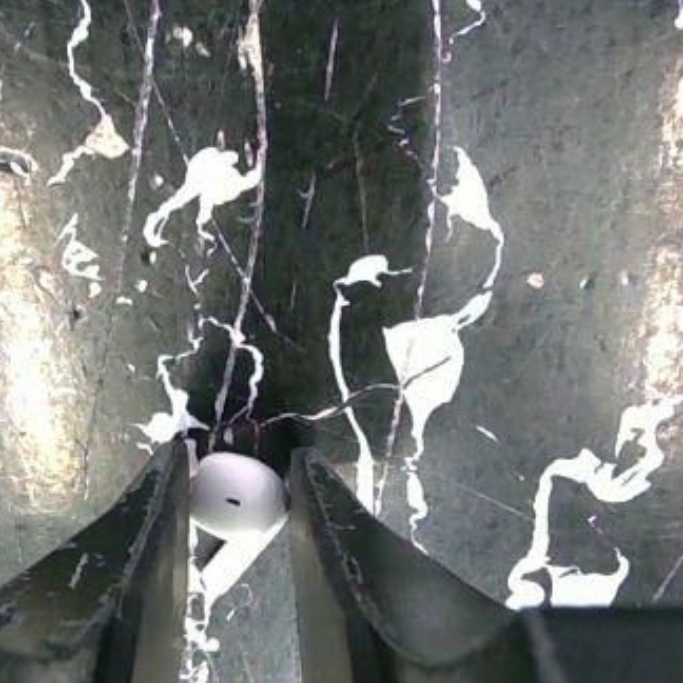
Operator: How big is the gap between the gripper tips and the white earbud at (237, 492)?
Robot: 0.2 in.
